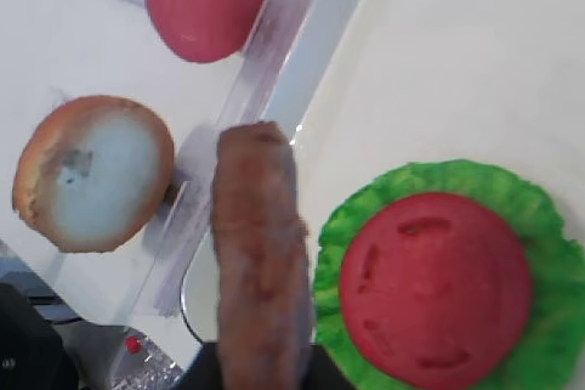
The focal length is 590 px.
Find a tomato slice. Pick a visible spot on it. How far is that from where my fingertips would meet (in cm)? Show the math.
Where the fingertips would meet: at (261, 381), depth ≈ 12.2 cm
Tomato slice: at (436, 278), depth ≈ 25.3 cm
Forward = object depth - fingertip depth = 25.3 - 12.2 = 13.1 cm
Right of the fingertips ≈ 7.4 cm
Down from the fingertips ≈ -1.7 cm
Straight-line distance = √(forward² + right² + down²) = √(13.1² + 7.4² + (-1.7)²) = 15.1 cm
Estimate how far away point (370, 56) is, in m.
0.307
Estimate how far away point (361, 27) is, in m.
0.311
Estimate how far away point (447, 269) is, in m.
0.250
